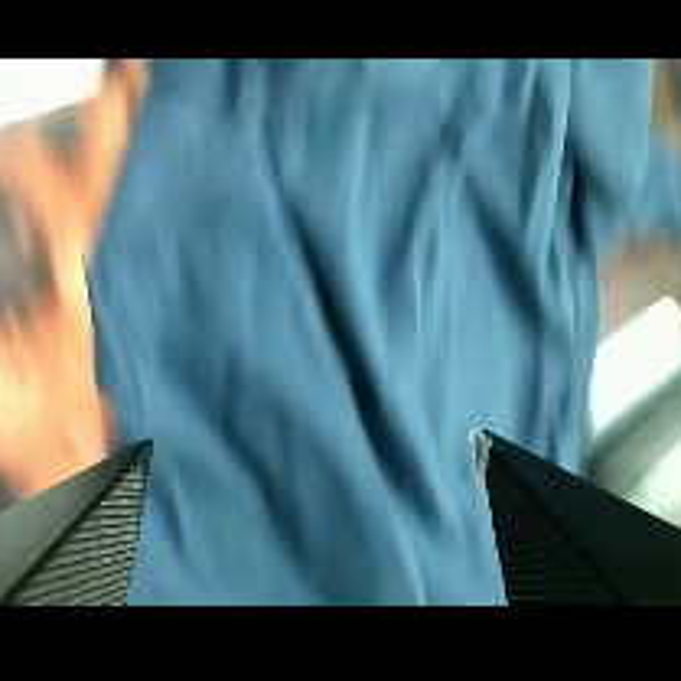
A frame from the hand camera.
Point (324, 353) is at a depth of 0.435 meters.
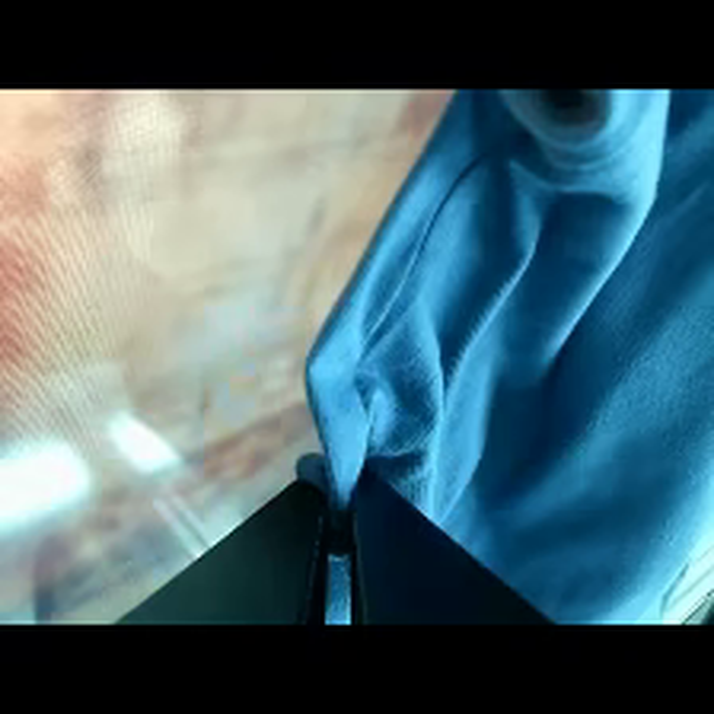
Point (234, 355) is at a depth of 0.183 meters.
